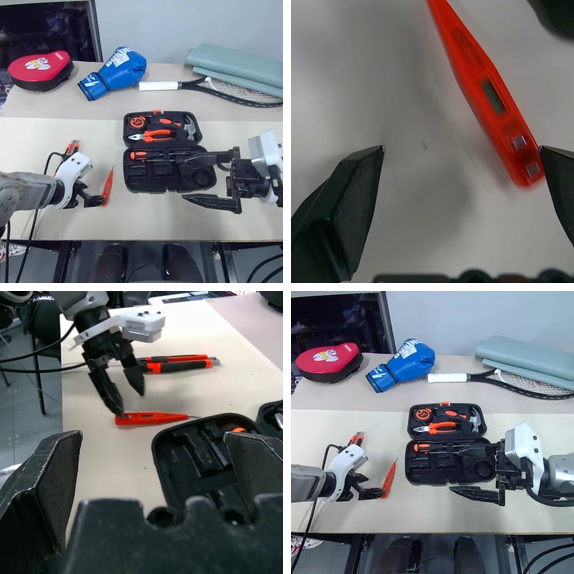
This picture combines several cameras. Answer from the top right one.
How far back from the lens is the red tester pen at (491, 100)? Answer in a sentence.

The scene depth at the red tester pen at (491, 100) is 3.9 inches.

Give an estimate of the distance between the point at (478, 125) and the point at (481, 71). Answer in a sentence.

The segment joining the point at (478, 125) and the point at (481, 71) has a length of 1.1 inches.

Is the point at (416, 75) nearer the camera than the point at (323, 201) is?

No.

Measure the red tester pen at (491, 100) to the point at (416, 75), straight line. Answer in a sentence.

As the crow flies, the red tester pen at (491, 100) to the point at (416, 75) is 1.4 inches.

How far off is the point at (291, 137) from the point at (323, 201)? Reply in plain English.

Straight-line distance, the point at (323, 201) to the point at (291, 137): 1.9 inches.

